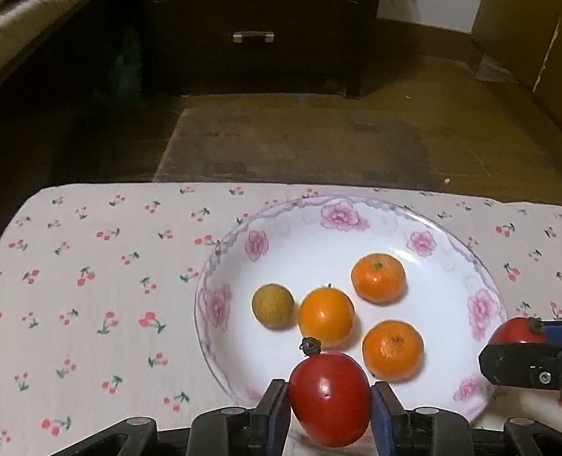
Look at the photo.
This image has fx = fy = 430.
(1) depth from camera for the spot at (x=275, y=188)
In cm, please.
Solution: 36.6 centimetres.
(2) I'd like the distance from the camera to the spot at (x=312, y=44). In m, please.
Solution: 0.978 metres.
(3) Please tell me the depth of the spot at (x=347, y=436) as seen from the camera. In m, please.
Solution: 0.135 metres.
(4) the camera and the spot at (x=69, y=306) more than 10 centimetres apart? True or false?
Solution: True.
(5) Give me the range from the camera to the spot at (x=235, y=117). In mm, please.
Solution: 486 millimetres.
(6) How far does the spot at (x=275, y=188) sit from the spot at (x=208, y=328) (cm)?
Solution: 16.4 centimetres.
